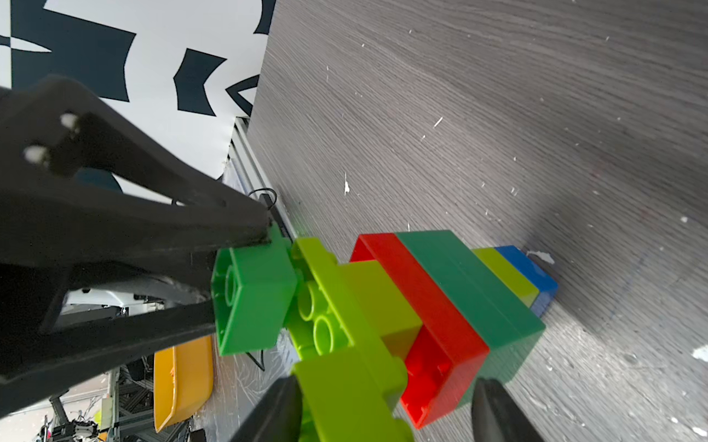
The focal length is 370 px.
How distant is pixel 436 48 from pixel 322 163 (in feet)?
0.61

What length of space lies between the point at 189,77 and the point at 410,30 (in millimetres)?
474

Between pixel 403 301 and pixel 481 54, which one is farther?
pixel 481 54

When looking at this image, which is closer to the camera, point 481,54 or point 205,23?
point 481,54

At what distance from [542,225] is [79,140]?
199mm

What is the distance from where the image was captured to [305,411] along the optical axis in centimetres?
8.9

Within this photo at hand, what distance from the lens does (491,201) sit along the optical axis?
0.22 metres

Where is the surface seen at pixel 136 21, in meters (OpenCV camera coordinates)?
(-0.316, -0.277, 0.558)

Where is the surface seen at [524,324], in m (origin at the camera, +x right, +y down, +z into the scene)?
(0.068, 0.038, 0.143)

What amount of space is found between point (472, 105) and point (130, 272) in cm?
20.0

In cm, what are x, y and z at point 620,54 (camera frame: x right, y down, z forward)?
(12.5, -7.3, 15.4)

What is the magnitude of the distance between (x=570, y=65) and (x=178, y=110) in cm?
63.5

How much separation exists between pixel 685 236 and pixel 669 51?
0.07m

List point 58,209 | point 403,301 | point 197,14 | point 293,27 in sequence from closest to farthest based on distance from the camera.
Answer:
1. point 58,209
2. point 403,301
3. point 293,27
4. point 197,14

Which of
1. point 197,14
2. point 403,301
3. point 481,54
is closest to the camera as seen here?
point 403,301

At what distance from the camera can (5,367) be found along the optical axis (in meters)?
0.11

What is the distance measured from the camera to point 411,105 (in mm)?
282

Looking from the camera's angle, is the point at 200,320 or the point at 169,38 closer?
the point at 200,320

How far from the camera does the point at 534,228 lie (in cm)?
19.4

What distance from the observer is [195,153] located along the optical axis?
2.310 ft

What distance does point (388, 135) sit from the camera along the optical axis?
12.03 inches

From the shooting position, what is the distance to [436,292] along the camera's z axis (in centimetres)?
14.2

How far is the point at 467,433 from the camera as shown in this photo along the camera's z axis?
23.7 centimetres
